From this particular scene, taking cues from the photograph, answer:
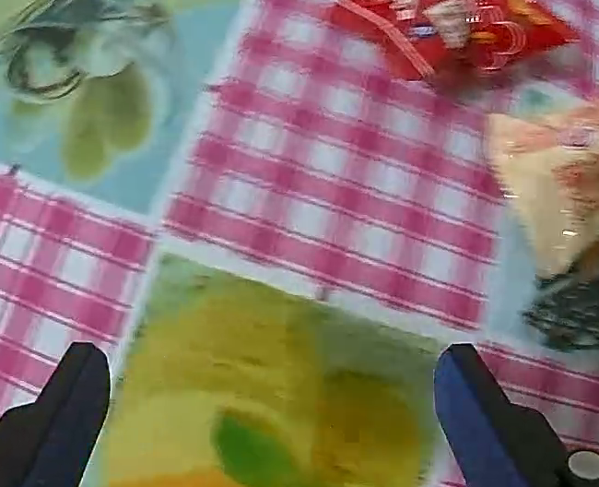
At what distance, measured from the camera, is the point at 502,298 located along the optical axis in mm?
215

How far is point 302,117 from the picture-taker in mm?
222

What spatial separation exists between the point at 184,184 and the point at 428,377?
115mm

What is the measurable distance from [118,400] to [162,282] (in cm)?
4.4

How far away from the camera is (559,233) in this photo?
20.0cm

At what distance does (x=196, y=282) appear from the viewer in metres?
0.196

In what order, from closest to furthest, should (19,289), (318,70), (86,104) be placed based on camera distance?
1. (19,289)
2. (86,104)
3. (318,70)

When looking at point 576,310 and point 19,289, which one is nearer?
point 19,289

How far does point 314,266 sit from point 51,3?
0.163 m

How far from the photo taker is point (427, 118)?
231 millimetres

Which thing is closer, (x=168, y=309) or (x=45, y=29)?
(x=168, y=309)

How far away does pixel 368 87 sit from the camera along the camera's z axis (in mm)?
231

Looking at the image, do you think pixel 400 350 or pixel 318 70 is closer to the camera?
pixel 400 350

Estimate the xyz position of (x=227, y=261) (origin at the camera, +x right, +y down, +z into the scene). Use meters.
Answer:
(-0.026, 0.006, 0.200)

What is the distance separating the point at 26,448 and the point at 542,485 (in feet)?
0.253

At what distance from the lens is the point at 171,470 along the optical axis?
177 mm

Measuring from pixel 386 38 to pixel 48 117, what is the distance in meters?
0.137

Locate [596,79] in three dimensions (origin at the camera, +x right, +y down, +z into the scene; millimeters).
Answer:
(153, -80, 252)

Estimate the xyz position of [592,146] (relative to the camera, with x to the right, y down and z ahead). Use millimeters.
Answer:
(117, -37, 201)

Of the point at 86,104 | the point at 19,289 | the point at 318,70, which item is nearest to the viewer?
the point at 19,289

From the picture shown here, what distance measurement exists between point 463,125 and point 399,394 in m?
0.115

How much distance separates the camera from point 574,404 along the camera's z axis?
0.207 m

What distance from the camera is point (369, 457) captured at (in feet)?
0.621
